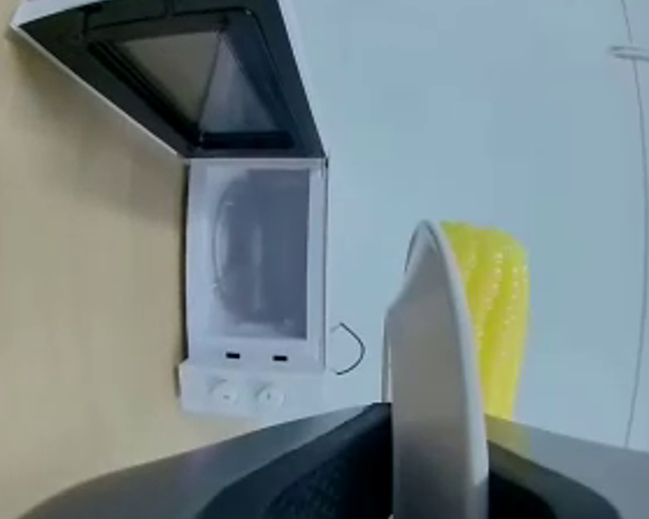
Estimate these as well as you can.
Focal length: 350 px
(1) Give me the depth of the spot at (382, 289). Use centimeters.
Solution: 103.7 centimeters
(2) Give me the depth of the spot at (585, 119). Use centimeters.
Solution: 92.8 centimeters
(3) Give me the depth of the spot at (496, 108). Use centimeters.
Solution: 96.0 centimeters
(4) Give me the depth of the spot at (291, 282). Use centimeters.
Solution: 54.9 centimeters
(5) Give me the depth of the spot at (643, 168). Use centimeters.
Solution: 91.3 centimeters
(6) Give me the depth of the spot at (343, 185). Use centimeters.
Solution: 102.6 centimeters
